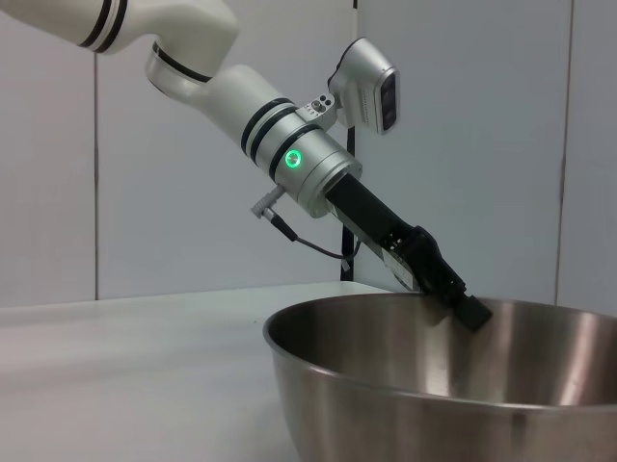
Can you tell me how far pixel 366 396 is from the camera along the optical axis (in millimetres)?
228

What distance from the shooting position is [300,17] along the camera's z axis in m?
0.913

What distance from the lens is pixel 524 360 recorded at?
37.3 centimetres

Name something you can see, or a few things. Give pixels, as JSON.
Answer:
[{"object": "bowl", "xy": [434, 394]}]

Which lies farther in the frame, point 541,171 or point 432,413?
point 541,171

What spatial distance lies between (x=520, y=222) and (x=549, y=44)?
208mm

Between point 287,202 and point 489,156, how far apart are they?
33.4 cm

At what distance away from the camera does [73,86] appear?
75.2 centimetres

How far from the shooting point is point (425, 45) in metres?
0.840

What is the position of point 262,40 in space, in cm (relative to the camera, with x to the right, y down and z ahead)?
(-7.9, -28.8, 88.2)

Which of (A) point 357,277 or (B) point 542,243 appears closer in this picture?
(B) point 542,243

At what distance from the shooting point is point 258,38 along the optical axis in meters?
0.877

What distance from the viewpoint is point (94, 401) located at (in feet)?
1.433

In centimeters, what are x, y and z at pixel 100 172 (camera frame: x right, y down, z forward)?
(-28.5, -8.0, 78.3)

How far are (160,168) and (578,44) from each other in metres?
0.548

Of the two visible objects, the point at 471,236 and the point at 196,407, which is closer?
the point at 196,407

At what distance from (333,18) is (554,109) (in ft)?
1.391

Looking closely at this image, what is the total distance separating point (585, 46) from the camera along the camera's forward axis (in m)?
0.631
